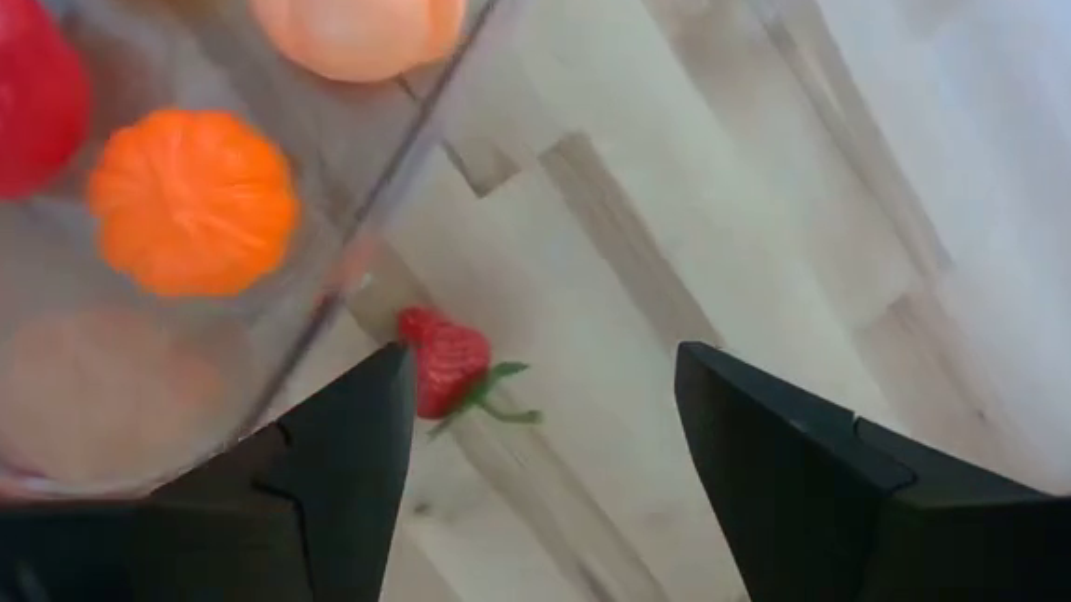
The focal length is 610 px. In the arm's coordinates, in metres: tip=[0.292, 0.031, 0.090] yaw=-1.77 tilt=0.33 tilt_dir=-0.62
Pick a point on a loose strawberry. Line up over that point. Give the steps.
Loose strawberry: pixel (446, 360)
Where the gripper would land: (495, 301)
Gap right in the picture ≈ -0.017 m
Gap up in the picture ≈ -0.015 m
Picture right, in the arm's axes = (cos(yaw), sin(yaw)) = (cos(-1.77), sin(-1.77)) = (-0.198, -0.980)
Picture up, in the arm's axes = (-sin(yaw), cos(yaw)) = (0.980, -0.198)
Move = gap right × picture right + gap up × picture up = -0.017 × (-0.198, -0.980) + (-0.015) × (0.980, -0.198) = (-0.011, 0.020) m
Target = tip + move = (0.292, 0.031) + (-0.011, 0.020) = (0.281, 0.051) m
Distance to move = √((-0.011)² + 0.020²) = 0.023 m
Lined up already (within 0.02 m)? 0.023 ≥ 0.02, so no
